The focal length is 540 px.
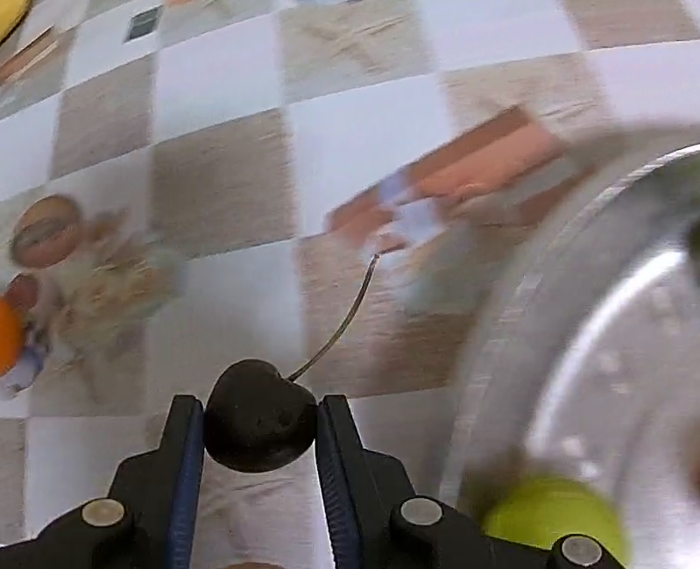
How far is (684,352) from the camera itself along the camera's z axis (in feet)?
0.507

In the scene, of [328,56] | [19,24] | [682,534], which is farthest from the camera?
[19,24]

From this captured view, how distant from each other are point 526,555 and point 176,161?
8.15 inches

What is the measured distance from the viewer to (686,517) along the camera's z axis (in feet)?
0.454

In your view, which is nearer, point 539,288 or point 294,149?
point 539,288

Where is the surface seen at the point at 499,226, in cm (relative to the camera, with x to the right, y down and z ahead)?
(5.3, -2.0, 18.4)

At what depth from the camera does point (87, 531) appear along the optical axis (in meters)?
0.067

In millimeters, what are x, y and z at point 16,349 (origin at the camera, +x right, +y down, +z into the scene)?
(-148, 30, 206)

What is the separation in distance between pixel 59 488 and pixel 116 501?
0.477 ft

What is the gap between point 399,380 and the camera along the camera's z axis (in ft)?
0.578

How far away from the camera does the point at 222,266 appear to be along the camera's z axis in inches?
8.04

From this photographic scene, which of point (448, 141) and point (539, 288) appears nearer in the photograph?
point (539, 288)

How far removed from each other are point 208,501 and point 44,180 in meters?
0.187

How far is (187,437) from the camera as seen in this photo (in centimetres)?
10.0

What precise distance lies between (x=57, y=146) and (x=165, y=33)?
0.085 metres

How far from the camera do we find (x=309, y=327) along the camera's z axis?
18.9cm

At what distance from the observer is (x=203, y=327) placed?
7.81 inches

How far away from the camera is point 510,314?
14.3cm

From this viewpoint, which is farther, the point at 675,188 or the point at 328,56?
the point at 328,56

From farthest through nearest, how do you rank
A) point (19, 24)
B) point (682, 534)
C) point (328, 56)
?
point (19, 24)
point (328, 56)
point (682, 534)

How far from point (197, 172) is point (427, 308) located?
0.373 feet

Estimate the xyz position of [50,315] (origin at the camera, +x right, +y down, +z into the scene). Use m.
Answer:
(-0.137, 0.015, 0.219)

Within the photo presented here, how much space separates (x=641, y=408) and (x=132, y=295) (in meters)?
0.198
